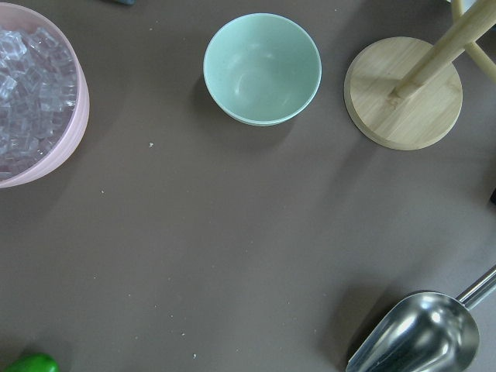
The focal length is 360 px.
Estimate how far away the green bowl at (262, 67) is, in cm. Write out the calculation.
Real size: about 13.2 cm
Edge pixels: (221, 28), (302, 109)
Size in the image = sqrt((302 - 221)^2 + (109 - 28)^2) = 115 px
Distance from the camera = focal length * real size / size in the image = 360 * 13.2 / 115 = 41.3 cm
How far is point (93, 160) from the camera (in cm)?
44.2
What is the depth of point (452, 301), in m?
0.382
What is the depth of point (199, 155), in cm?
44.6
